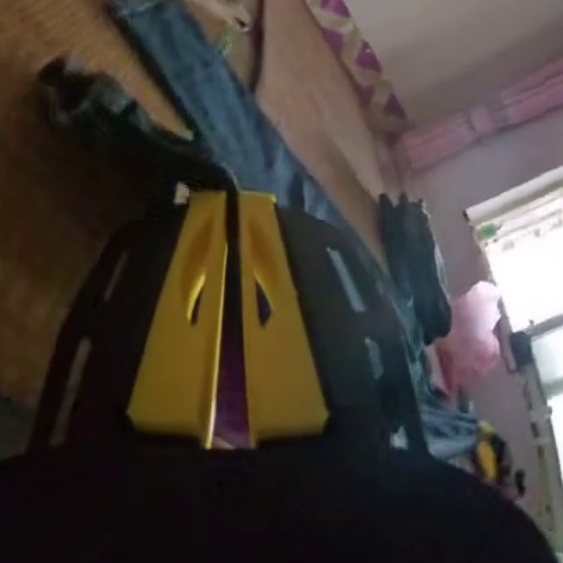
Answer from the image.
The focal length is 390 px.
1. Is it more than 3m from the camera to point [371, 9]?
Nope
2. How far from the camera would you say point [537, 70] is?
1.96m
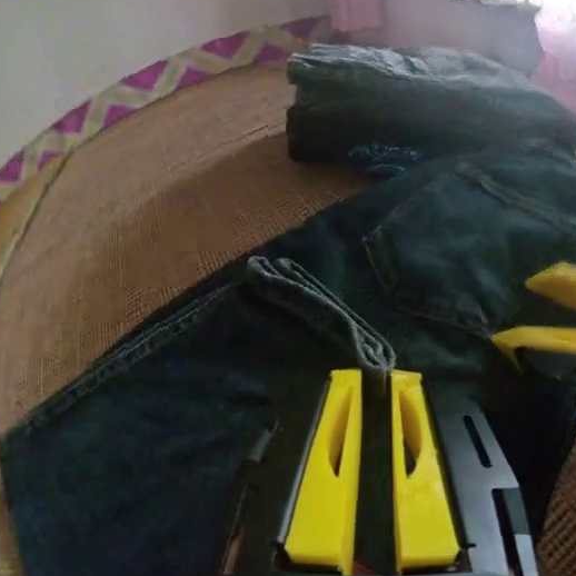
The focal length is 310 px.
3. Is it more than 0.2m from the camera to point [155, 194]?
Yep
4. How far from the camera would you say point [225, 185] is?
0.47m
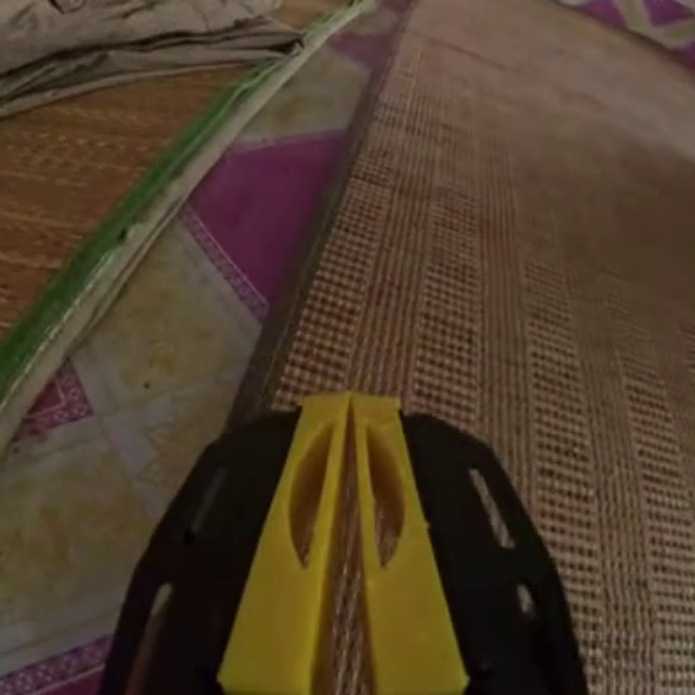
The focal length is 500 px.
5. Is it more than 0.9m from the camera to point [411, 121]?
Nope
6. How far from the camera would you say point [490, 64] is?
0.65m
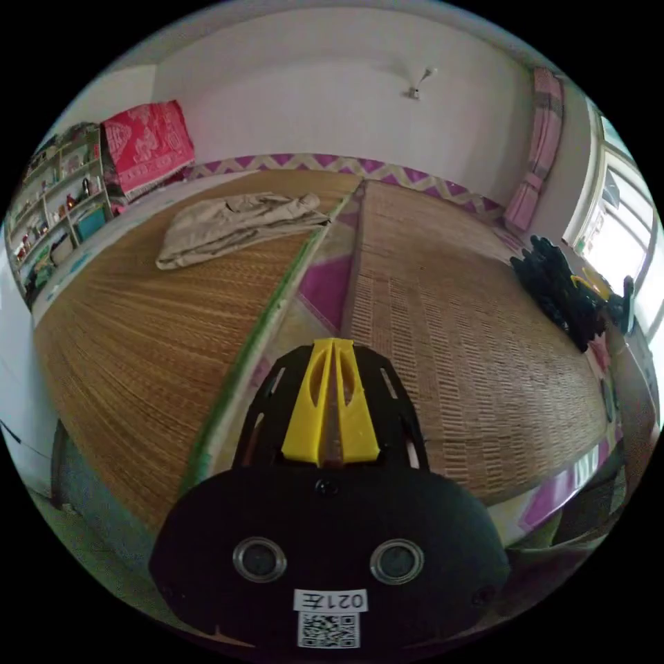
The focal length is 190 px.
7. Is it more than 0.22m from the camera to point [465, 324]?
Yep
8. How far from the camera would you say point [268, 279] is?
0.32m
